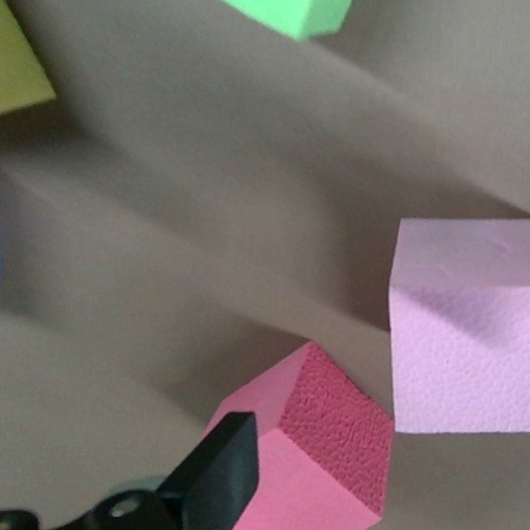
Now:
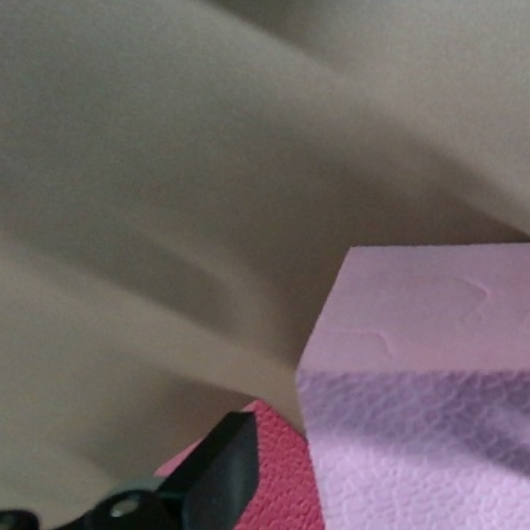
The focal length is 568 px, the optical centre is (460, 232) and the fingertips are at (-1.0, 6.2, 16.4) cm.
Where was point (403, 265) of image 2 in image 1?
[444, 230]
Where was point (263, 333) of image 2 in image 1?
[321, 287]
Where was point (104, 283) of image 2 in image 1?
[200, 246]
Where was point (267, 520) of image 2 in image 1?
[327, 424]
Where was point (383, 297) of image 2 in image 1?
[435, 248]
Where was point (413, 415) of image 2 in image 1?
[465, 318]
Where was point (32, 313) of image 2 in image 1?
[139, 268]
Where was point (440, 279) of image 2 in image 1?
[472, 239]
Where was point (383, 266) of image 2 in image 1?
[429, 230]
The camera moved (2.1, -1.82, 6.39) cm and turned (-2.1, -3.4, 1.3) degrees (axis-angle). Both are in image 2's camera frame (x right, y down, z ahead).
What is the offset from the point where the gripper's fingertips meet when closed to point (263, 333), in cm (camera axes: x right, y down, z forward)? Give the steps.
In image 1: (321, 287)
Lens distortion: small
With the camera's turn undone = (321, 287) rotated by (2.1, 3.4, -1.3) degrees = (358, 268)
Shift in x = 358 - 263 = 95 px
Pixels from centre = 358 - 460 = -102 px
Depth = (focal length · move right - pixels from centre · move ahead) / shift = (568 · 2.1 - (-102) · 6.39) / 95 = (1192.8 - (-651.78)) / 95 = 1844.58 / 95 = 19.4 cm
Right of the camera = (x - centre x) · depth / focal length = (263 - 460) · 19.4 / 568 = -6.7 cm
Down from the camera = (y - centre y) · depth / focal length = (333 - 232) · 19.4 / 568 = 3.4 cm
Offset = (right, down, depth) - fingertips = (-6.7, 3.4, 19.4) - (-1.0, 6.2, 16.4) = (-5.7, -2.8, 3.0) cm
Between the fingers? no
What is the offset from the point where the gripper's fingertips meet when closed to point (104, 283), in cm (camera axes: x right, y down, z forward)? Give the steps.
In image 1: (200, 246)
Lens distortion: small
With the camera's turn undone = (200, 246) rotated by (2.1, 3.4, -1.3) degrees = (240, 230)
Shift in x = 240 - 104 = 136 px
Pixels from centre = 240 - 460 = -220 px
Depth = (focal length · move right - pixels from centre · move ahead) / shift = (568 · 2.1 - (-220) · 6.39) / 136 = (1192.8 - (-1405.8)) / 136 = 2598.6 / 136 = 19.1 cm
Right of the camera ≈ -12.1 cm
Down from the camera ≈ 1.8 cm
Offset = (right, down, depth) - fingertips = (-12.1, 1.8, 19.1) - (-1.0, 6.2, 16.4) = (-11.1, -4.4, 2.7) cm
Between the fingers? no
